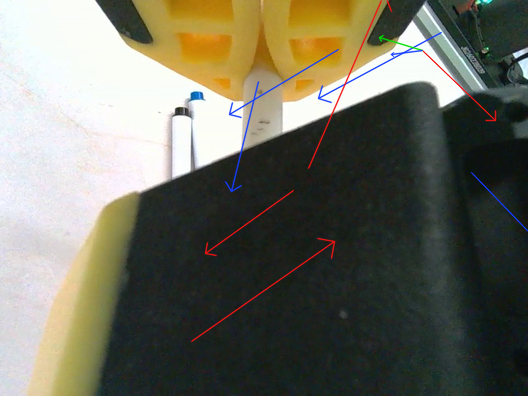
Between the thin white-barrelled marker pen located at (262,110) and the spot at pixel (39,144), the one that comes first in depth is the thin white-barrelled marker pen located at (262,110).
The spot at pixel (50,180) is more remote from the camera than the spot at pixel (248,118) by 72 mm.
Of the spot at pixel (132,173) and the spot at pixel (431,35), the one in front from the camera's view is the spot at pixel (132,173).
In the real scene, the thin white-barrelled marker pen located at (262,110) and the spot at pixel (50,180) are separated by 122 mm, point to point.
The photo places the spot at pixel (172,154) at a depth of 176 mm.
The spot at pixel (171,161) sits 177 mm from the camera.
